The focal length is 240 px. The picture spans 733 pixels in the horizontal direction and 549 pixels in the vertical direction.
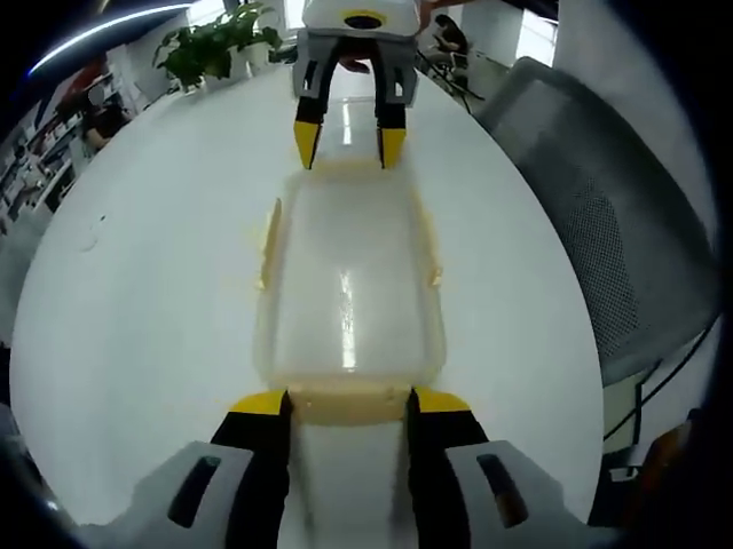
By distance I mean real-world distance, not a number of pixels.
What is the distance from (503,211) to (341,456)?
9.34 inches

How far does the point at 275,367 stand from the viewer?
0.13 meters

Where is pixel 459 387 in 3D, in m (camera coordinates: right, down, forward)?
(0.060, 0.065, 0.125)

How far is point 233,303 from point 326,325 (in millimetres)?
68

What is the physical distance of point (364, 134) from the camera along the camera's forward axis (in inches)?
10.00

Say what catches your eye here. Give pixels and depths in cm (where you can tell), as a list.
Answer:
- food container (347, 286): 15.6 cm
- white tabletop (138, 286)

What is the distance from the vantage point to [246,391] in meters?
0.12

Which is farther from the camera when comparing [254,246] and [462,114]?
[462,114]

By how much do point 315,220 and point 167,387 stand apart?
0.17 metres

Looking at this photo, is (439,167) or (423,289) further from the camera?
(439,167)

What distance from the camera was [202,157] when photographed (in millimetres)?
245

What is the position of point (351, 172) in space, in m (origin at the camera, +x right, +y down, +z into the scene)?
(-0.008, -0.100, 0.214)

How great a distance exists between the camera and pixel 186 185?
8.51 inches

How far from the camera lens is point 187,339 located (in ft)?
0.44

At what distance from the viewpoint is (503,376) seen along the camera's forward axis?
0.13 m

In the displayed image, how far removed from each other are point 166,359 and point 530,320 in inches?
10.51

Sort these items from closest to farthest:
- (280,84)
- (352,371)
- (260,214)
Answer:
(352,371)
(260,214)
(280,84)

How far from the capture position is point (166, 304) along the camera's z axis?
0.479 ft
